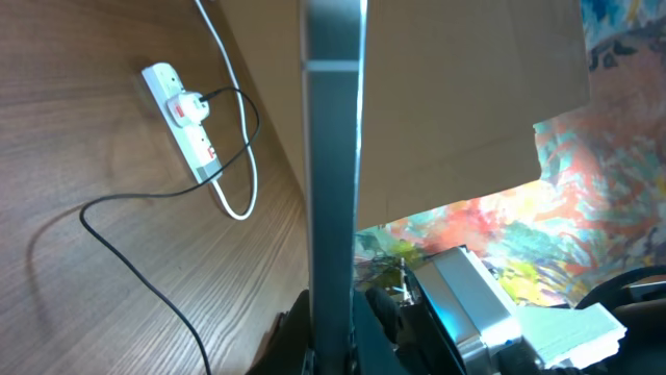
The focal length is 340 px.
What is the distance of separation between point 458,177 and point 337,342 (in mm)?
922

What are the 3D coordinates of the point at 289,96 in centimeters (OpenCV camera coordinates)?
(-12.0, -25.3, 92.6)

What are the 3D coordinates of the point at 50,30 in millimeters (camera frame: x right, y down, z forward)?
(-340, -190, 402)

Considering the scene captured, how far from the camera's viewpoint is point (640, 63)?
1985mm

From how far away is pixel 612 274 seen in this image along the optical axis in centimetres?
245.3

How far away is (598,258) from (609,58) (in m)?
1.384

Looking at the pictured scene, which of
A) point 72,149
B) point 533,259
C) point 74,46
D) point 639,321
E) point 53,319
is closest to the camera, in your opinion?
point 639,321

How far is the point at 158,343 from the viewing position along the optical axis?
41.6 cm

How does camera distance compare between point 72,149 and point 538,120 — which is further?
point 538,120

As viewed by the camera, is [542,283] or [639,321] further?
[542,283]

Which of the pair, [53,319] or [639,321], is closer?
[639,321]

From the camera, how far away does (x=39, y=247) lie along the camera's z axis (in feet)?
1.063

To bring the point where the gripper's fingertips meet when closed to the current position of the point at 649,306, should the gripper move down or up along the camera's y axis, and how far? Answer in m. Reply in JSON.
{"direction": "down", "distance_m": 0.021}

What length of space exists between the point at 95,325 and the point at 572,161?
265.4cm

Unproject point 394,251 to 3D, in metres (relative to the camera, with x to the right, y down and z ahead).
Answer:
(0.478, 0.489, 2.628)

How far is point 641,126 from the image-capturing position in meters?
2.093

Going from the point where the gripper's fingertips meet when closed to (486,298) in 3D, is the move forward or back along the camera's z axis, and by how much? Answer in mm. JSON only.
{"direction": "forward", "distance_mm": 26}

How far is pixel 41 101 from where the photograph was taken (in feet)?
1.203

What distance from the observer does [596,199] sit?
7.499 ft

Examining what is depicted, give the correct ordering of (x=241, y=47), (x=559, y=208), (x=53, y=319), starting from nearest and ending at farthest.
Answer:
1. (x=53, y=319)
2. (x=241, y=47)
3. (x=559, y=208)

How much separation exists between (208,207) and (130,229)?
16.6 cm

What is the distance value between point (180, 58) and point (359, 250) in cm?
222.8

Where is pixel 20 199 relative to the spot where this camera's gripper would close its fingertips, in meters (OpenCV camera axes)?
(-0.300, -0.023, 0.225)

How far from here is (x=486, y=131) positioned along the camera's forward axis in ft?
2.861

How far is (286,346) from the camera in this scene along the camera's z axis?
2.48 inches

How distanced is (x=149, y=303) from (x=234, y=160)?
1.136 feet

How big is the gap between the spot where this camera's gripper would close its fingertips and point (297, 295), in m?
0.740
